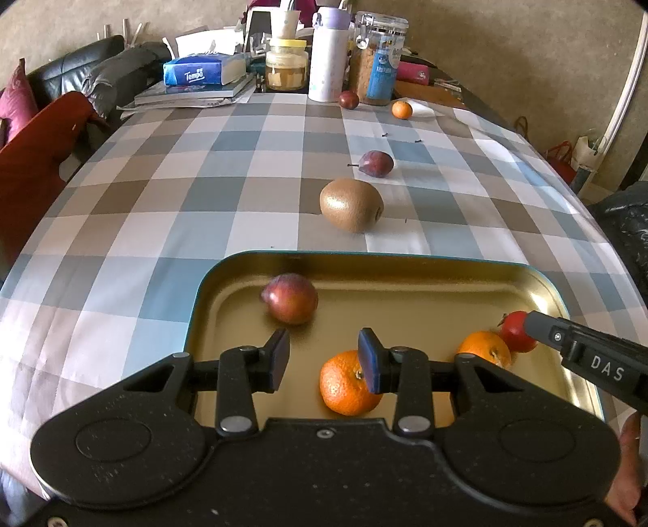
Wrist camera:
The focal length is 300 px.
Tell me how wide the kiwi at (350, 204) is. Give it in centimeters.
around 5.9 cm
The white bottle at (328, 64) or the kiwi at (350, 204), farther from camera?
the white bottle
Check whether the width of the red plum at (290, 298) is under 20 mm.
nope
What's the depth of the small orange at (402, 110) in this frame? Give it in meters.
around 0.496 m
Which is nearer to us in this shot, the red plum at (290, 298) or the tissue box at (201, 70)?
the red plum
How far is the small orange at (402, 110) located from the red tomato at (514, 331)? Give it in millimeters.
around 450 mm
